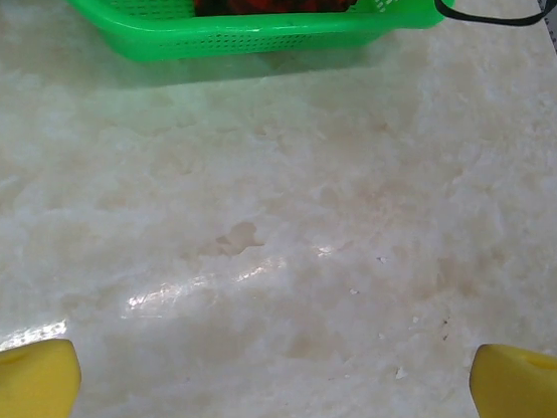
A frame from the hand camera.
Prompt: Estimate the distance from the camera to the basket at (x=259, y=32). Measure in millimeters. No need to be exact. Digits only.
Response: 306

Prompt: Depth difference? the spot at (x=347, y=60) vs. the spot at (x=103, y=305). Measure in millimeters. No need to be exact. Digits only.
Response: 150

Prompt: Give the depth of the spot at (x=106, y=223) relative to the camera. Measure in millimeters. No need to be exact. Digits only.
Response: 322

